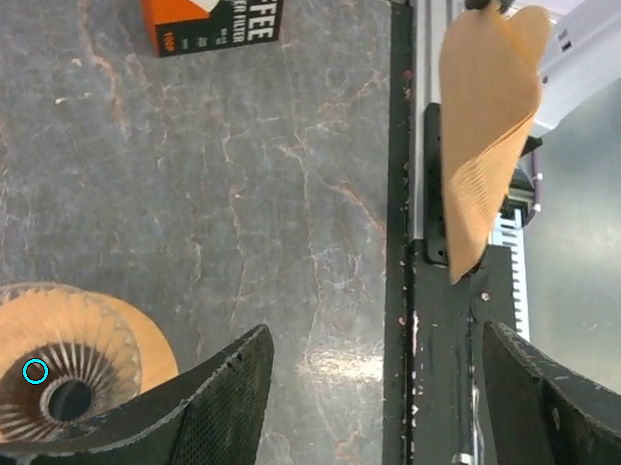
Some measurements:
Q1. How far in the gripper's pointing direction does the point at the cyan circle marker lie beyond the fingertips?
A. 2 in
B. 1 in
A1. A.

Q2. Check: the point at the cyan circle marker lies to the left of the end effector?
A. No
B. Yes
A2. B.

